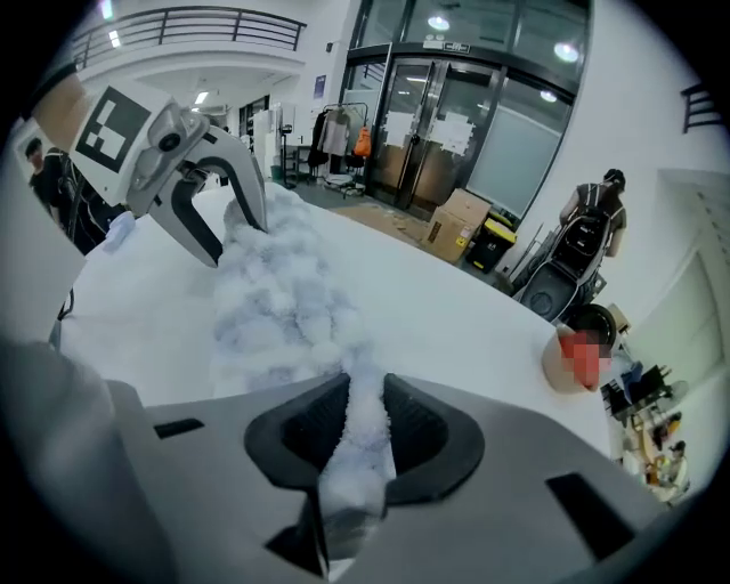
Depth-wise, of point (460, 284) and point (419, 140), the nearer is point (460, 284).
Depth-wise, of point (376, 147) and point (277, 167), the nearer is point (376, 147).
Depth-wise, of point (372, 251) and point (432, 173), the nearer is point (372, 251).
Point (372, 251) and point (432, 173) are 2.74 meters apart.
In this image, the depth of point (496, 222) is roughly 1.74 meters.
